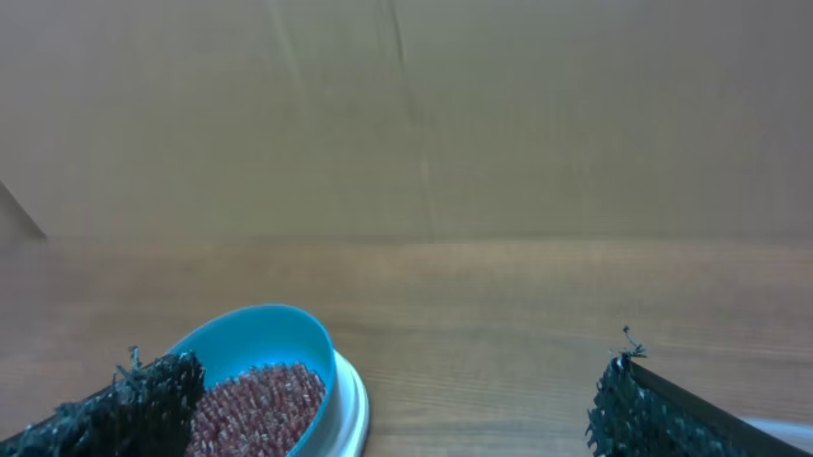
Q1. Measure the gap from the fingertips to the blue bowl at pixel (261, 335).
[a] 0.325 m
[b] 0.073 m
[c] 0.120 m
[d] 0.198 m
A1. [a]

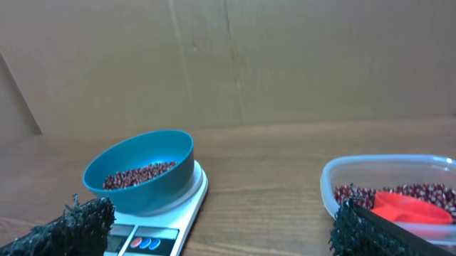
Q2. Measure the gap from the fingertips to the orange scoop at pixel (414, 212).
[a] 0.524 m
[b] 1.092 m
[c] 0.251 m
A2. [c]

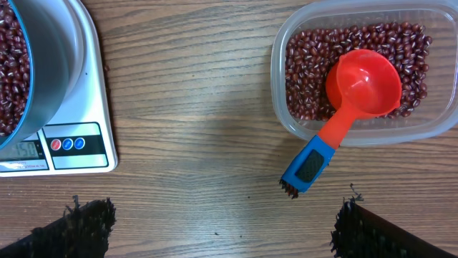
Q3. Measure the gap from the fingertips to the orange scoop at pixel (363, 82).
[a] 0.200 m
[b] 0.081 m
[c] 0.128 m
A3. [a]

